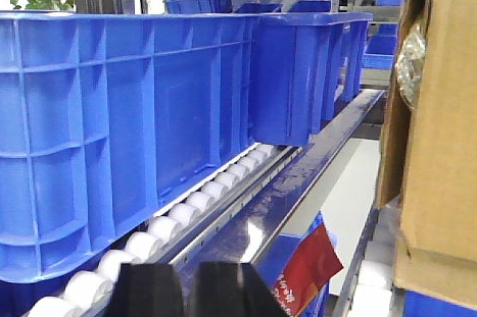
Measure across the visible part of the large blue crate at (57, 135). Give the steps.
True size: about 16.0 cm
Edge pixels: (57, 13), (57, 275)
Apparent size = 275 - 13 = 262 px
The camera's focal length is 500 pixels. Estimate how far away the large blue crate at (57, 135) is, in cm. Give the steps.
Depth = focal length * true size / apparent size = 500 * 16.0 / 262 = 30.5 cm
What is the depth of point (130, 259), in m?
0.37
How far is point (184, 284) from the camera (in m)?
0.36
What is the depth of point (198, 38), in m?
0.46
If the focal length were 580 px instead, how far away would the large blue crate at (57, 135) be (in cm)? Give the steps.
Depth = focal length * true size / apparent size = 580 * 16.0 / 262 = 35.4 cm
